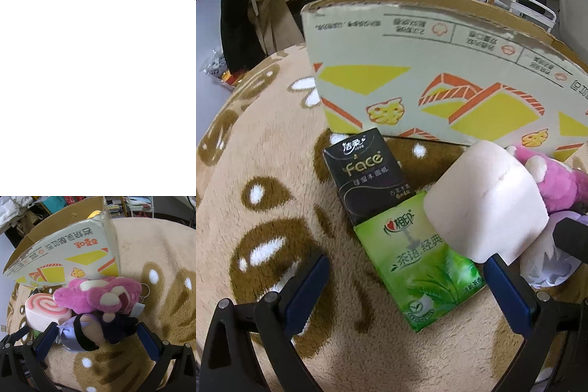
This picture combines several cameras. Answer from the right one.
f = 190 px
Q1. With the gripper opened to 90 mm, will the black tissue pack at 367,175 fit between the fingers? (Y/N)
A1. Y

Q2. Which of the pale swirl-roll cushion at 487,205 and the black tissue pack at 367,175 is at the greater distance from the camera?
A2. The black tissue pack

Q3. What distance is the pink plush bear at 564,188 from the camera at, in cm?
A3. 10.6 cm

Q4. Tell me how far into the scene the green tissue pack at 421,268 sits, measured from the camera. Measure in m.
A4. 0.104 m

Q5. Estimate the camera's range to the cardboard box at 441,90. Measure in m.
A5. 0.109 m

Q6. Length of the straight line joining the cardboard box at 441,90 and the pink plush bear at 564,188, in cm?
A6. 11.1 cm

